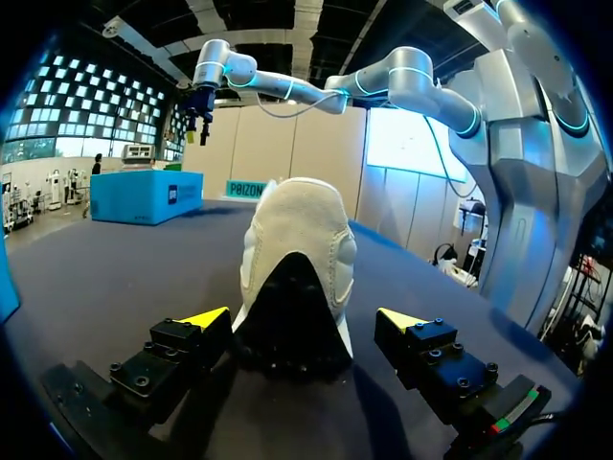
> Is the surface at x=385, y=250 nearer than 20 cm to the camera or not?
no
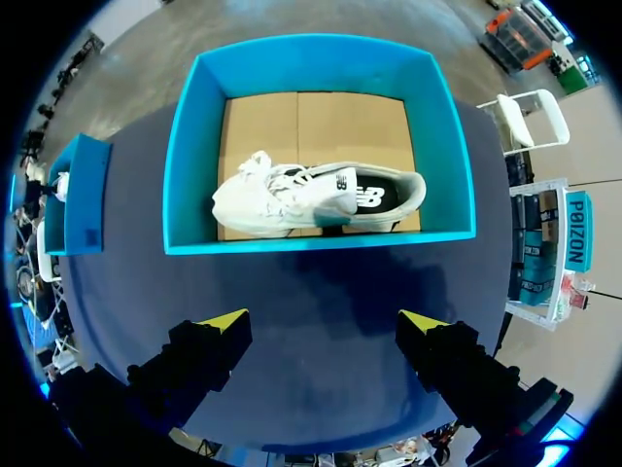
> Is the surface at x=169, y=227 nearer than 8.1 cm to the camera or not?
no
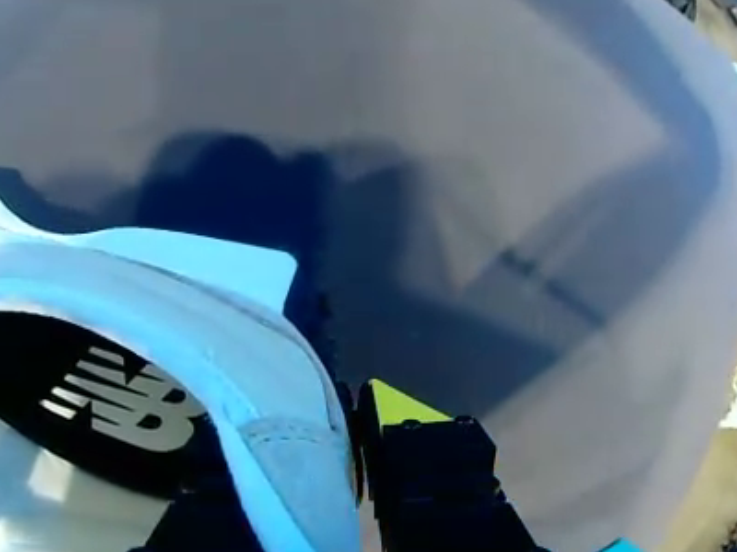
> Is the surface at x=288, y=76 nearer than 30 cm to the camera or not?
yes
